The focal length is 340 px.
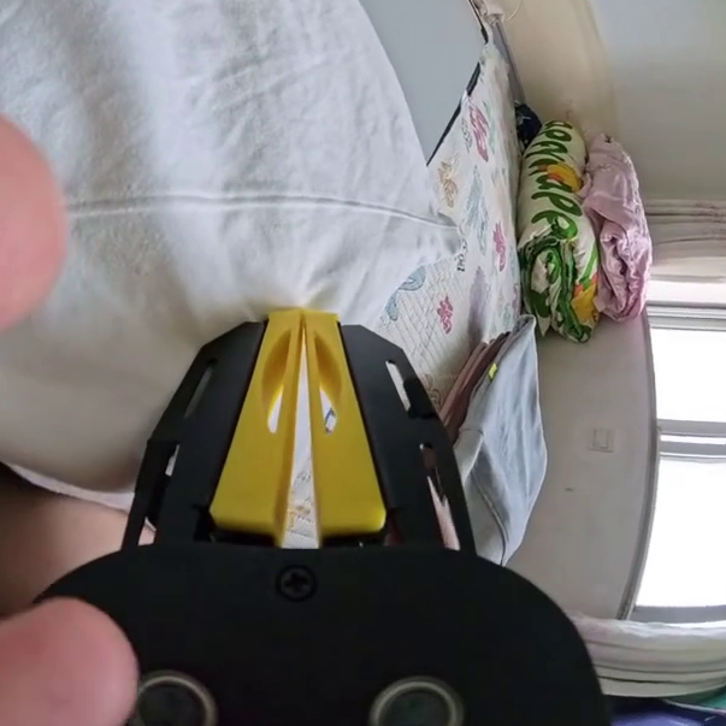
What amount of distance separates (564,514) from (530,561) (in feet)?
0.768

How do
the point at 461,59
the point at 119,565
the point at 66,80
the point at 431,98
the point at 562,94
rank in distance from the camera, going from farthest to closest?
the point at 562,94
the point at 461,59
the point at 431,98
the point at 66,80
the point at 119,565

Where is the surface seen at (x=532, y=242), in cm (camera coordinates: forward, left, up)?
(135.3, -76.2, 49.8)

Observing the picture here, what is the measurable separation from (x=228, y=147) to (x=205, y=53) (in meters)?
0.059

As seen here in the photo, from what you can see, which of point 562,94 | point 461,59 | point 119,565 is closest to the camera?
point 119,565

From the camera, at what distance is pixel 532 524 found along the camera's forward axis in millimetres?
1261

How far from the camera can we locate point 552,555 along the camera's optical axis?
115.6cm

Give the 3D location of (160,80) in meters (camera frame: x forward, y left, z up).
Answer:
(0.103, 0.089, 0.132)

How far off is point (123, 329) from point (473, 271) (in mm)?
701

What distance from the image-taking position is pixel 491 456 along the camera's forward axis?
0.530 metres

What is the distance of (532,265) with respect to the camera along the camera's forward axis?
143.7cm

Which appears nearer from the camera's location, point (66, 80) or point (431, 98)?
point (66, 80)

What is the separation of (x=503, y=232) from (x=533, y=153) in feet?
3.154

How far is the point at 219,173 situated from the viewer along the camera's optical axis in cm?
14.8

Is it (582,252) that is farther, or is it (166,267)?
(582,252)

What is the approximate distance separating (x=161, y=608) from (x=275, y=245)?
191 mm

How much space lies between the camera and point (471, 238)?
0.686 m

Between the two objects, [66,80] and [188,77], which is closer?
[66,80]

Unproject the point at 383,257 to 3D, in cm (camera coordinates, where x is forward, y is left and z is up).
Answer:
(29.4, -2.0, 9.3)

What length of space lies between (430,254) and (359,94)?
0.184m

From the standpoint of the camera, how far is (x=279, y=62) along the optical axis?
0.529ft

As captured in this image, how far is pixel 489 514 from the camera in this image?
52.1cm

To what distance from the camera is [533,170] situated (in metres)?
1.453
